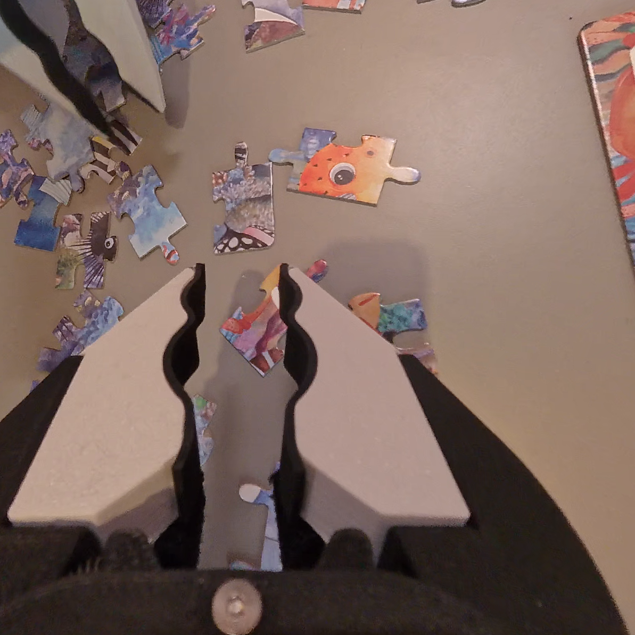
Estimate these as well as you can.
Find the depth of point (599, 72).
Approximately 20.6 cm.
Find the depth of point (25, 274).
Approximately 24.1 cm.
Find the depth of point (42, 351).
Approximately 23.0 cm.
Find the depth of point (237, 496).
Approximately 20.3 cm.
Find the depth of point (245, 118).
Approximately 23.3 cm.
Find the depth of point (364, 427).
Approximately 8.0 cm.
